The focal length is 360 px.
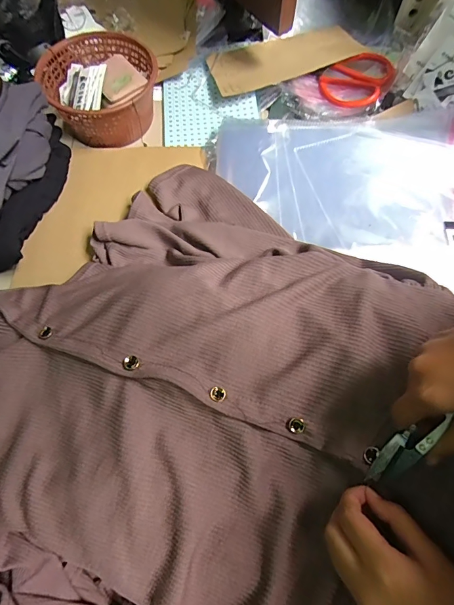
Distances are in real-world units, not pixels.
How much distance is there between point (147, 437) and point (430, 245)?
44.7 cm

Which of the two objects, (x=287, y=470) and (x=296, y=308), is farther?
(x=296, y=308)

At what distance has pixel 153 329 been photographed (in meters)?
0.330

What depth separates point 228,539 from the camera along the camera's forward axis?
280 millimetres

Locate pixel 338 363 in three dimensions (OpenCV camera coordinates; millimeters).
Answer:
(94, 51, 308)

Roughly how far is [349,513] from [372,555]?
0.086 ft

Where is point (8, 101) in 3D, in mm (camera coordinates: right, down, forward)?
(-293, -269, 488)

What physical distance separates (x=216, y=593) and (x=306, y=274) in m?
0.275

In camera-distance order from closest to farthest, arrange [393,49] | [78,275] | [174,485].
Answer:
[174,485] → [78,275] → [393,49]

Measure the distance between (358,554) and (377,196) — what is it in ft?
1.534

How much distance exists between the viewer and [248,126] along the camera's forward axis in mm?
590

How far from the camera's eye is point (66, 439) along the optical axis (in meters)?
0.319

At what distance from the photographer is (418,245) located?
510 millimetres

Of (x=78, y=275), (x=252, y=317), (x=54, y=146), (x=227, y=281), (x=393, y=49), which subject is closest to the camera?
(x=252, y=317)

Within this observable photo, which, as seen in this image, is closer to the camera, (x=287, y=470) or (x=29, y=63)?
(x=287, y=470)

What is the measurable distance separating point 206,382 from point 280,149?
1.347 ft

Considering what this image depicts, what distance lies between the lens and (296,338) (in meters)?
0.329

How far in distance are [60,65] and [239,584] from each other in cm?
75.2

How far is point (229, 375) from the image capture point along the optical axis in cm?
31.8

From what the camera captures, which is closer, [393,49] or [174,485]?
[174,485]

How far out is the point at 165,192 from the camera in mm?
557

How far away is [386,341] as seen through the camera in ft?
1.014

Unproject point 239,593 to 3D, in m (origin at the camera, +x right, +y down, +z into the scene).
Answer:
(0.009, 0.214, 0.268)
